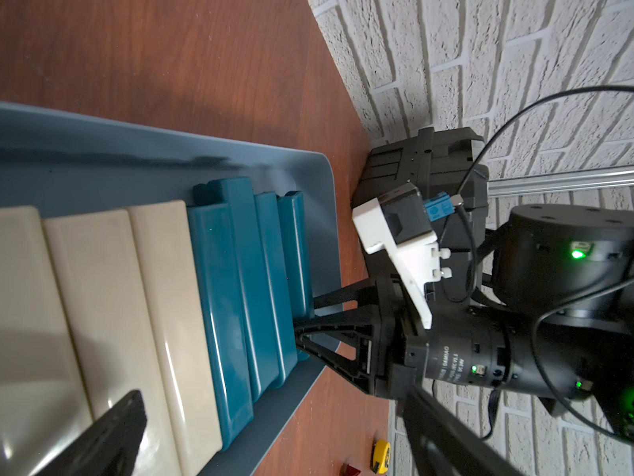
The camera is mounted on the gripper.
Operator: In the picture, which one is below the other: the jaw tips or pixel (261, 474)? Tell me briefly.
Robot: In the picture, pixel (261, 474) is below the jaw tips.
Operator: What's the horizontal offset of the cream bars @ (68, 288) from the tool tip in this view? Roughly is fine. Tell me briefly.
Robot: Best guess: 71 mm left.
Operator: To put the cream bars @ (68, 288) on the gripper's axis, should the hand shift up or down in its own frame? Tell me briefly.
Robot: It's up.
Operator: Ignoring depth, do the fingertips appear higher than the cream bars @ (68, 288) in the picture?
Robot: No.
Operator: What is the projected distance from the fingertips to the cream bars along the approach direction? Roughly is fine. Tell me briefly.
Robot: That'd be 11 mm.
